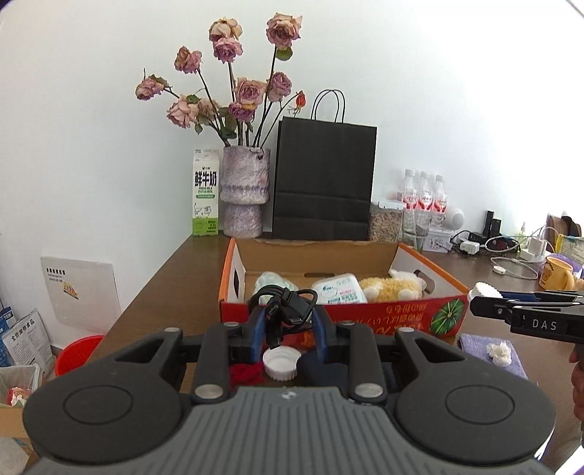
- Distance, the black paper bag at [323, 183] to the plush toy at [394, 287], in centimetres? Return JSON.
- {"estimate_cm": 40.1}
- Distance from camera to the plush toy at [394, 287]: does it exceed 53 centimeters? Return JSON.
- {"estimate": false}
- How far is the wipes pack at [341, 289] from where the picture was taken, in centimetres? Return JSON.
- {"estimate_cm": 33.5}
- What distance is the milk carton at [205, 194] from the camera at, in centimetres? Return JSON.
- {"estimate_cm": 69.3}
- Say whether the purple cloth at [477, 345] sits closer to the lens than the spot at pixel [510, 132] does. Return JSON.
- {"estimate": true}
- Please tell me the depth of the spot at pixel [135, 73] as seen from the camera. Give it in centimetres. Return JSON.
- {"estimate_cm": 64.5}
- What depth does the camera see the black paper bag at [323, 183] at, in centimetres? Return JSON.
- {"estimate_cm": 69.1}
